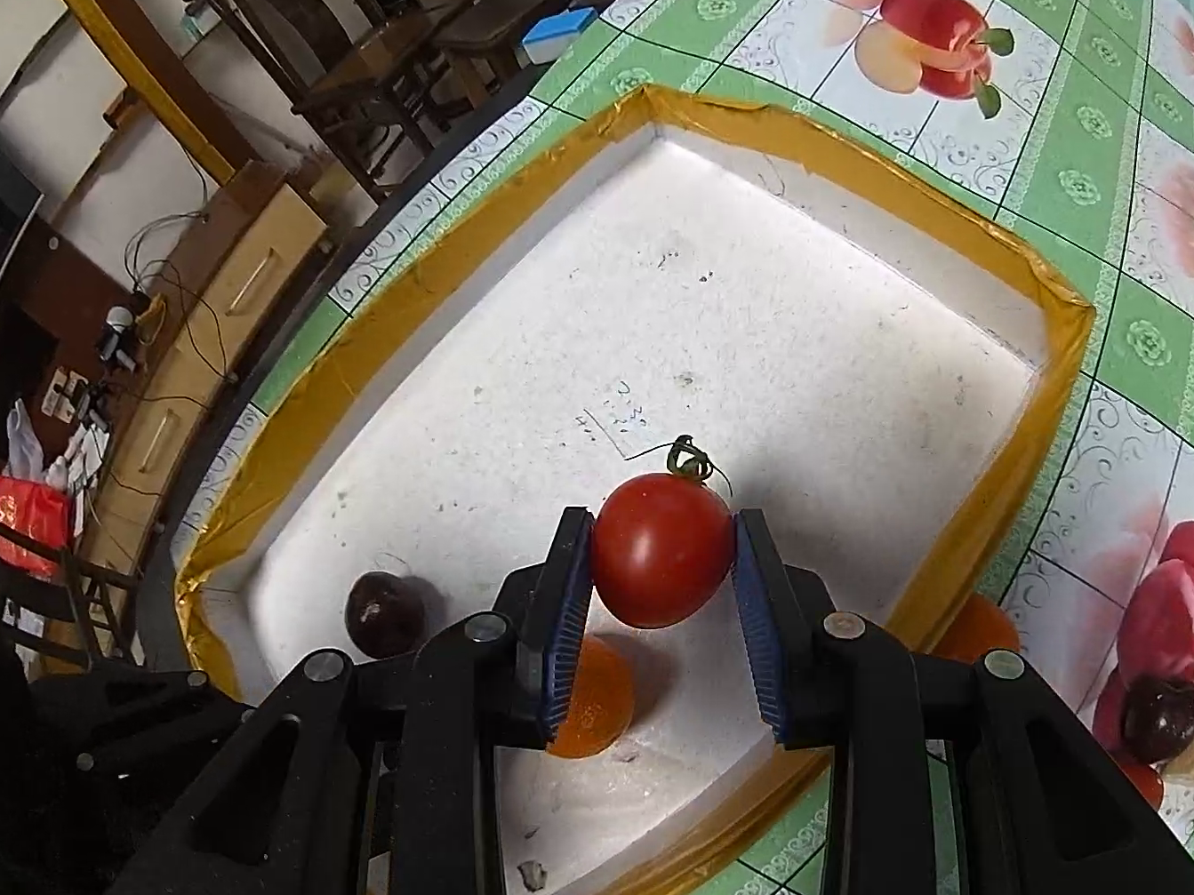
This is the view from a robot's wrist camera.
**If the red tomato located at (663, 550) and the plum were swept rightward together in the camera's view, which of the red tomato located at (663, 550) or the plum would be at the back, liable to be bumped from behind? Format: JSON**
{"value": "the plum"}

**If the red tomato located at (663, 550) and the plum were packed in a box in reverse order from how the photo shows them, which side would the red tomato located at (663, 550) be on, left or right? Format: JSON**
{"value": "left"}

